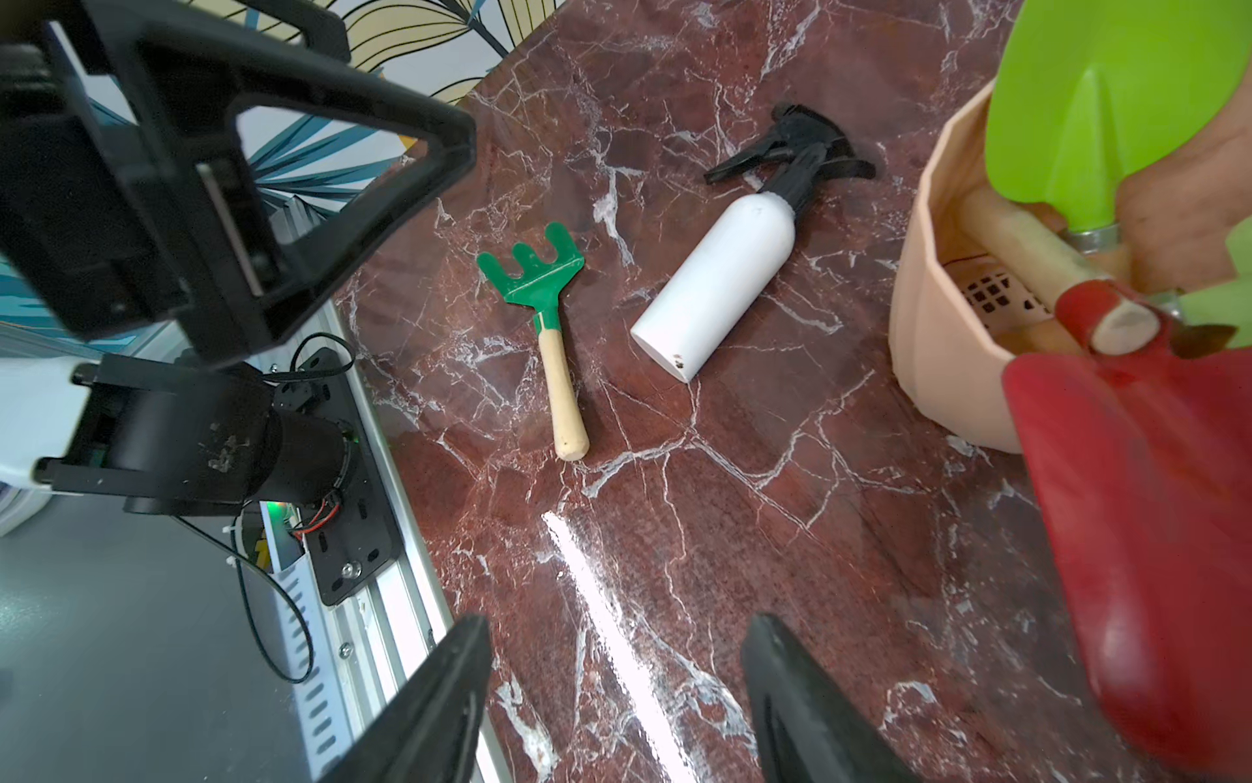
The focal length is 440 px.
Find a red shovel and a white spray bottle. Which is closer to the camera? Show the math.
Red shovel: pixel (1136, 425), depth ~ 11.5 cm
White spray bottle: pixel (688, 319), depth ~ 25.6 cm
Comparison: 11.5 < 25.6
Closer: red shovel
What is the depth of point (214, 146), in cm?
8.3
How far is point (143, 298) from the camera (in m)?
0.101
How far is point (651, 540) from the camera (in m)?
0.273
